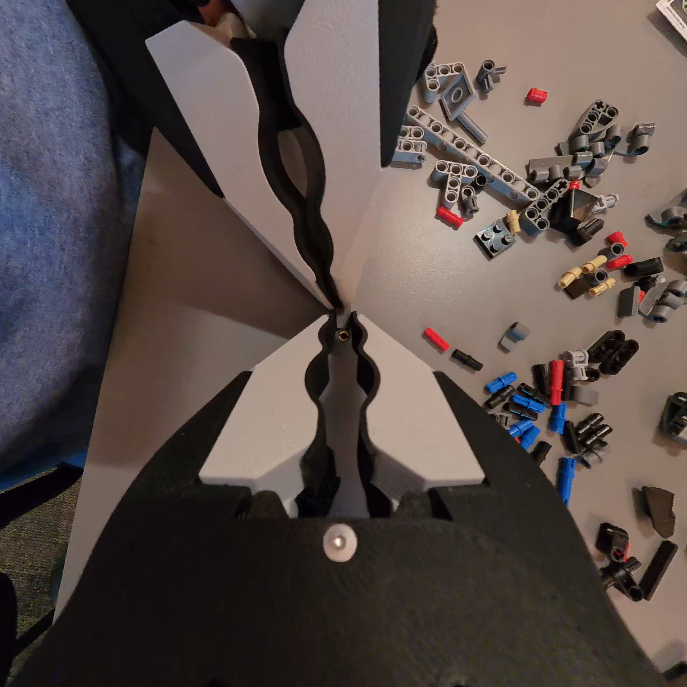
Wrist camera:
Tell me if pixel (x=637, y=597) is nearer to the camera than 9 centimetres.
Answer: no
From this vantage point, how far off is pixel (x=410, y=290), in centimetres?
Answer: Around 16.1 centimetres.
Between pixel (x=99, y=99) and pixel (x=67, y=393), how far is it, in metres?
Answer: About 0.148 metres.
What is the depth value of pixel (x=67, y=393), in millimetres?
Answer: The camera is 152 millimetres from pixel (x=67, y=393).
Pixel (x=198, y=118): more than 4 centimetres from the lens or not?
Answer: yes
